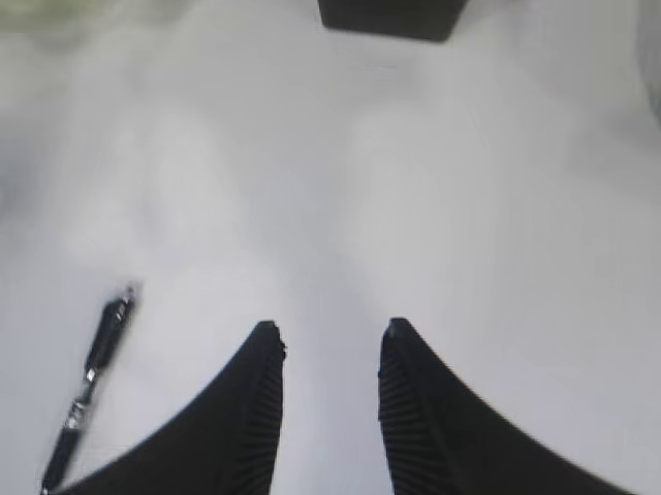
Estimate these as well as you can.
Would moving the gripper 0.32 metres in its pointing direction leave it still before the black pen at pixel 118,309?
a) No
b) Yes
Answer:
a) No
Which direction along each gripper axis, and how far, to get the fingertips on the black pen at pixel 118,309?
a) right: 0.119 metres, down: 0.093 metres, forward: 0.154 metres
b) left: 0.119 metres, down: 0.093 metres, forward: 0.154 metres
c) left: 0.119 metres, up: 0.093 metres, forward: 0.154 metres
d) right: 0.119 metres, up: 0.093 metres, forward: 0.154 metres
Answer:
b) left: 0.119 metres, down: 0.093 metres, forward: 0.154 metres
